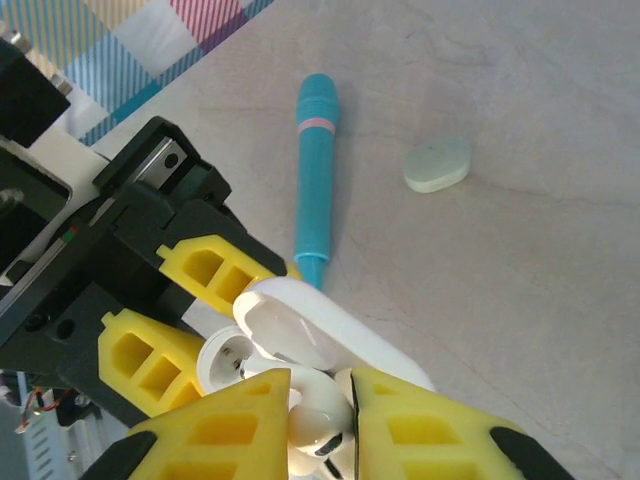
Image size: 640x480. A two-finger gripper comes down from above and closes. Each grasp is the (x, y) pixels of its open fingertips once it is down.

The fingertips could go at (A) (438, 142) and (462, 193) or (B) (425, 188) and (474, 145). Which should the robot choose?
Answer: A

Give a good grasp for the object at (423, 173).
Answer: [[389, 178], [487, 165]]

